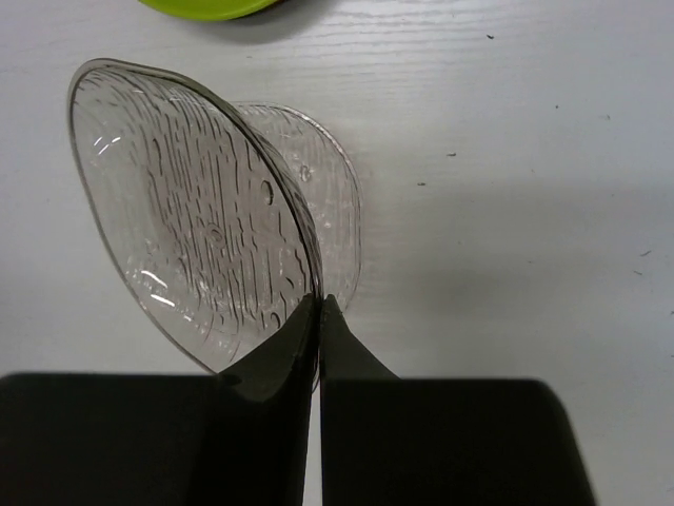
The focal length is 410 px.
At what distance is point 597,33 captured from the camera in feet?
0.611

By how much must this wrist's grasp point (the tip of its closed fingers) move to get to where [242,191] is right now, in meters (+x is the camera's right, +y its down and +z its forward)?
(-0.031, -0.043, 0.011)

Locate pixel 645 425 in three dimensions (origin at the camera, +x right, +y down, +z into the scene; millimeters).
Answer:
(182, 98, 241)

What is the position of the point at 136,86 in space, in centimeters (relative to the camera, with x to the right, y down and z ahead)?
(-7.6, -6.5, 15.5)

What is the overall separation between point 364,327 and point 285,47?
0.560 feet

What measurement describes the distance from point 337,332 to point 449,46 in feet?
0.547

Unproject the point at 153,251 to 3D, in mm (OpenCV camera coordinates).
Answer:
(-84, -4, 188)

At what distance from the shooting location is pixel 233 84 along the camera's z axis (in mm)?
236

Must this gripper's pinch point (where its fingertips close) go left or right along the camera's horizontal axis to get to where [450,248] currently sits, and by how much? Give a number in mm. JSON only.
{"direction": "right", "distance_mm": 71}

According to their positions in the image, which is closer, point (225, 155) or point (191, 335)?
point (225, 155)

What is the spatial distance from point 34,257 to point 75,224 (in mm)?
57

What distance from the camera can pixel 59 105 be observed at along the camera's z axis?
0.884 feet

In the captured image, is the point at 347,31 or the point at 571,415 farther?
the point at 571,415

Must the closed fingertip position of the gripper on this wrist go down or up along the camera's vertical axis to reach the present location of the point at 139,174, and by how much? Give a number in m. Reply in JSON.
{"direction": "up", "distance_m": 0.052}

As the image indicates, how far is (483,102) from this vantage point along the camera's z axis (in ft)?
0.679

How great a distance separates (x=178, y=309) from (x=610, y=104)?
0.747ft

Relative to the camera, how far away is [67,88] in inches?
10.39

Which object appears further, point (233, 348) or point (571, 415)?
point (571, 415)

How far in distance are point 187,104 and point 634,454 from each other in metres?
0.311

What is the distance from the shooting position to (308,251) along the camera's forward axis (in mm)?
159

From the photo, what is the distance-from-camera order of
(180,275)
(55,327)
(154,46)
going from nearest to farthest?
(180,275), (154,46), (55,327)

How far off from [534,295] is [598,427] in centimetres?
9.6

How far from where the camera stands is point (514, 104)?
0.204 m

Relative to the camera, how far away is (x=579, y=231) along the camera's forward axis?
21.6cm

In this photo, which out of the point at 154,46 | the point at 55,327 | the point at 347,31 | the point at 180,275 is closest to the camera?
the point at 180,275

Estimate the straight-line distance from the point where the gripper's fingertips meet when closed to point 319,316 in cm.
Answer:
2.7

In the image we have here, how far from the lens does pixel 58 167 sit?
286mm
